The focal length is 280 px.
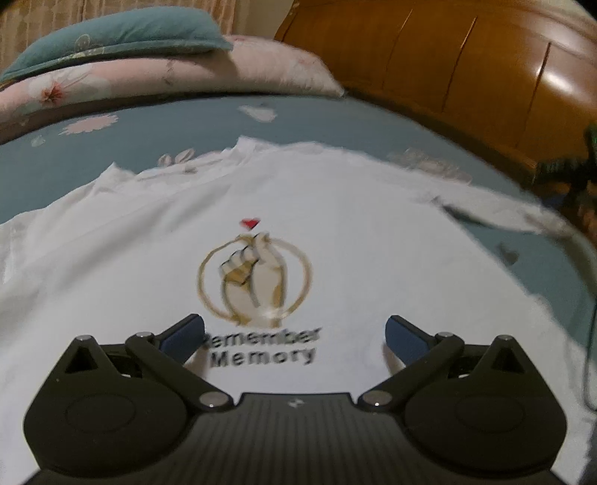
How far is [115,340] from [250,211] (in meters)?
0.156

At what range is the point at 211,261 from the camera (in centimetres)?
19.2

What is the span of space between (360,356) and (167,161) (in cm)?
31.3

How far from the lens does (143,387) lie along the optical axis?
60 millimetres

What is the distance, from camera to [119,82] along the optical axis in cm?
49.3

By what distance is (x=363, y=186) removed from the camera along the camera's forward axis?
11.93 inches

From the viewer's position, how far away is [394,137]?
0.570 metres

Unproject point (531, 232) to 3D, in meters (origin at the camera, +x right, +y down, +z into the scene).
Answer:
(0.375, -0.031, 0.323)

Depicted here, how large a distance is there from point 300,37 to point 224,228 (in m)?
1.407

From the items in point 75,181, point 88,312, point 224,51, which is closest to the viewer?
point 88,312

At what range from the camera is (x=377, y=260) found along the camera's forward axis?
215 mm

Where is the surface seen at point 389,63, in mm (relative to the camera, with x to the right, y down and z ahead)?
(329, -661, 774)

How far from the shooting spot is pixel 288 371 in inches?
5.45

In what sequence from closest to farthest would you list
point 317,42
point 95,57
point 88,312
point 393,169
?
point 88,312
point 393,169
point 95,57
point 317,42

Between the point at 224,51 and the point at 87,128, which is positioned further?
the point at 224,51

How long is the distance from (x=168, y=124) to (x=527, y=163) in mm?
815

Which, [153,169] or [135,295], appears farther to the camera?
[153,169]

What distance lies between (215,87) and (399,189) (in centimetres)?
61.2

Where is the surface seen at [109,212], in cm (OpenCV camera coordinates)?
(-17.5, -3.7, 21.7)

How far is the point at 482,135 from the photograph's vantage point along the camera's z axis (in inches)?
22.81

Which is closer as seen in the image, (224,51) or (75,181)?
(75,181)

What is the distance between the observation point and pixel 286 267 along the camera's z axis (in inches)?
7.76

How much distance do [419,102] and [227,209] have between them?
2.595 feet
